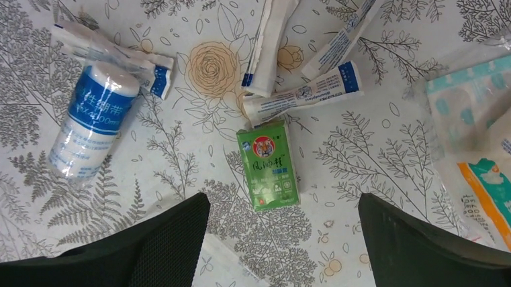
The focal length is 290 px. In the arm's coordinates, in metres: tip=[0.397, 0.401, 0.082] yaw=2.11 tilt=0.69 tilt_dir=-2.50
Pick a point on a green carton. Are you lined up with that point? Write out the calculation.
Green carton: pixel (264, 141)
Going straight down, the gripper lands at: (291, 173)
Error right in the picture ≈ -0.018 m
Error up in the picture ≈ 0.022 m
Picture right, in the arm's axes = (cos(yaw), sin(yaw)) = (cos(2.11), sin(2.11)) = (-0.513, 0.858)
Picture up, in the arm's axes = (-sin(yaw), cos(yaw)) = (-0.858, -0.513)
Move = error right × picture right + error up × picture up = -0.018 × (-0.513, 0.858) + 0.022 × (-0.858, -0.513) = (-0.010, -0.027) m
Goal = tip + move = (0.397, 0.401) + (-0.010, -0.027) = (0.387, 0.374) m
Distance to move = √((-0.010)² + (-0.027)²) = 0.029 m
Lined up (within 0.02 m)? 0.029 ≥ 0.02, so no
